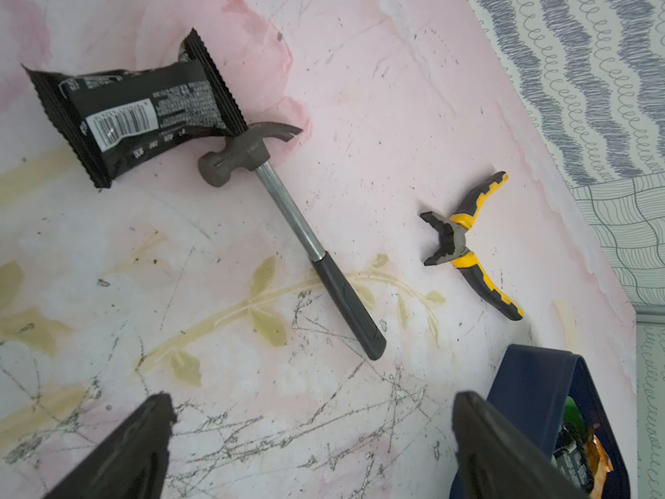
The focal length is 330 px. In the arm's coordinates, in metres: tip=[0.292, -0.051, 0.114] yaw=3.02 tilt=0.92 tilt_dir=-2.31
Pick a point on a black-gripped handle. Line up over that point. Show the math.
Black-gripped handle: pixel (344, 296)
Going straight down, the gripper lands at: (200, 368)
Offset right in the image ≈ 0.085 m
Offset up in the image ≈ 0.035 m
Image right, in the arm's axes = (cos(yaw), sin(yaw)) = (cos(3.02), sin(3.02)) = (-0.993, 0.121)
Image up, in the arm's axes = (-sin(yaw), cos(yaw)) = (-0.121, -0.993)
Move = offset right × image right + offset up × image up = 0.085 × (-0.993, 0.121) + 0.035 × (-0.121, -0.993) = (-0.089, -0.024) m
Goal = tip + move = (0.292, -0.051) + (-0.089, -0.024) = (0.203, -0.075) m
Distance to move = √((-0.089)² + (-0.024)²) = 0.092 m
Lined up already (within 0.02 m)? 0.092 ≥ 0.02, so no
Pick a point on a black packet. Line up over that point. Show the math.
Black packet: pixel (122, 116)
Going straight down, the gripper lands at: (200, 368)
Offset right in the image ≈ -0.051 m
Offset up in the image ≈ 0.102 m
Image right, in the arm's axes = (cos(yaw), sin(yaw)) = (cos(3.02), sin(3.02)) = (-0.993, 0.121)
Image up, in the arm's axes = (-sin(yaw), cos(yaw)) = (-0.121, -0.993)
Move = offset right × image right + offset up × image up = -0.051 × (-0.993, 0.121) + 0.102 × (-0.121, -0.993) = (0.038, -0.107) m
Goal = tip + move = (0.292, -0.051) + (0.038, -0.107) = (0.330, -0.158) m
Distance to move = √(0.038² + (-0.107)²) = 0.114 m
Lined up already (within 0.02 m)? 0.114 ≥ 0.02, so no
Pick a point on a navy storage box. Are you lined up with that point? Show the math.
Navy storage box: pixel (539, 377)
Going straight down, the gripper lands at: (200, 368)
Offset right in the image ≈ 0.301 m
Offset up in the image ≈ -0.030 m
Image right, in the arm's axes = (cos(yaw), sin(yaw)) = (cos(3.02), sin(3.02)) = (-0.993, 0.121)
Image up, in the arm's axes = (-sin(yaw), cos(yaw)) = (-0.121, -0.993)
Move = offset right × image right + offset up × image up = 0.301 × (-0.993, 0.121) + (-0.030) × (-0.121, -0.993) = (-0.295, 0.066) m
Goal = tip + move = (0.292, -0.051) + (-0.295, 0.066) = (-0.003, 0.015) m
Distance to move = √((-0.295)² + 0.066²) = 0.302 m
Lined up (within 0.02 m)? 0.302 ≥ 0.02, so no
